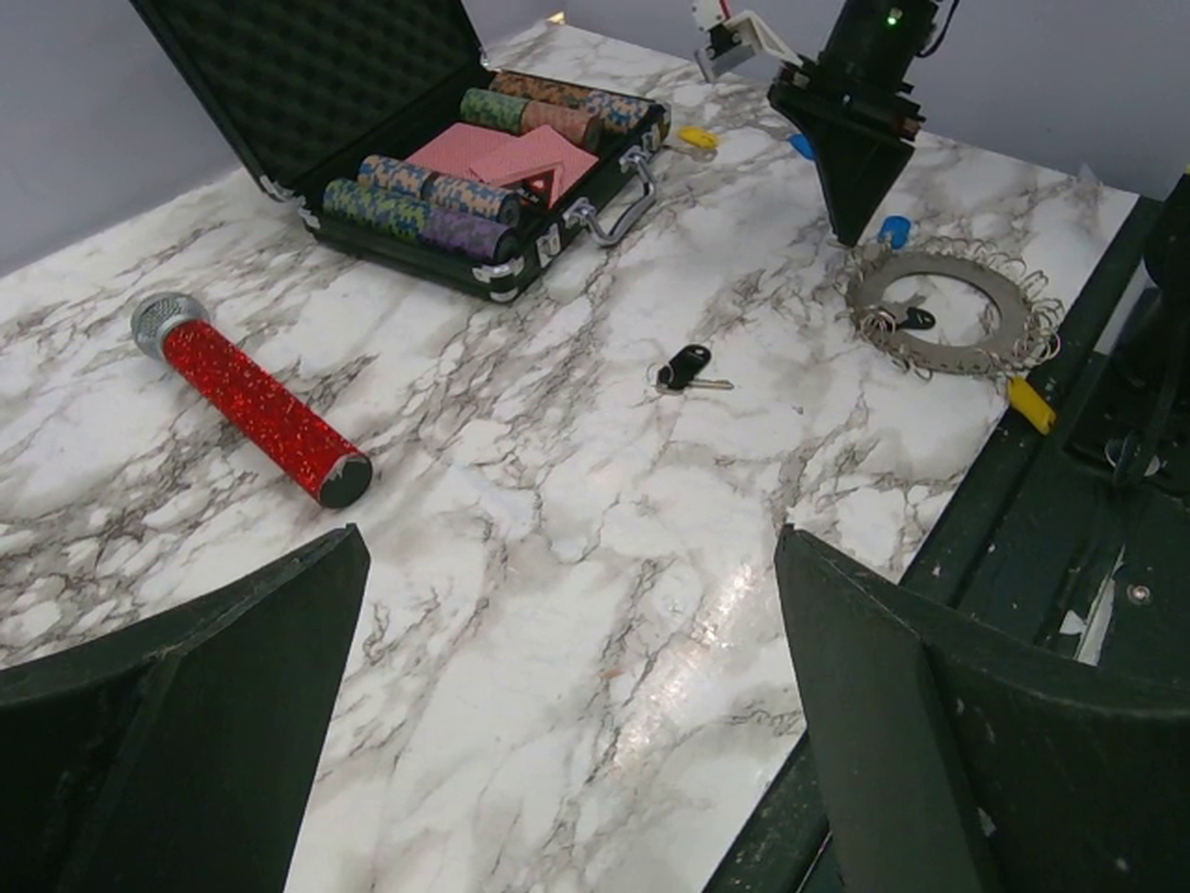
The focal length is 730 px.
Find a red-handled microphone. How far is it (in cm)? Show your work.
Position in the image: (171, 330)
Edges: (230, 422), (272, 376)
Size in pixels = sqrt((272 - 230)^2 + (422 - 376)^2) = 62 px
True size ≈ 3.8 cm
Depth = focal length * true size / size in pixels = 730 * 3.8 / 62 = 44.7 cm
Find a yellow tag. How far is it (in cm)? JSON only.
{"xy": [700, 138], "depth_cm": 71.3}
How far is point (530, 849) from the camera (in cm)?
32.1
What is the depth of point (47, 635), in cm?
39.3
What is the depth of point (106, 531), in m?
0.437
